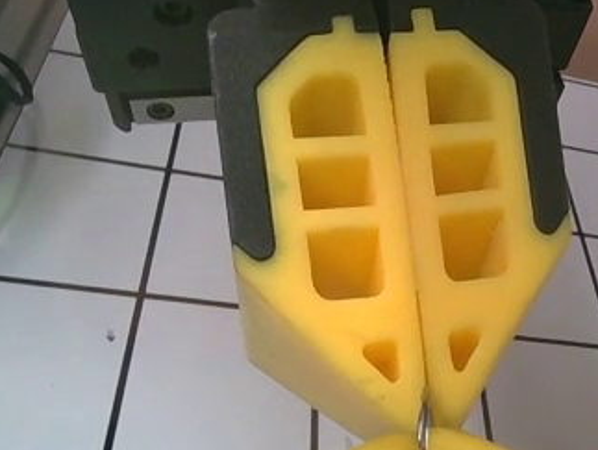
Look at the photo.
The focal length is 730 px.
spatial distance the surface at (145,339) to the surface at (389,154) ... 32.4 cm.
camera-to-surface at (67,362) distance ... 39.4 cm.
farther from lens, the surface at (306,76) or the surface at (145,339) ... The surface at (145,339).
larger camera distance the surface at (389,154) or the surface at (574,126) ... The surface at (574,126).
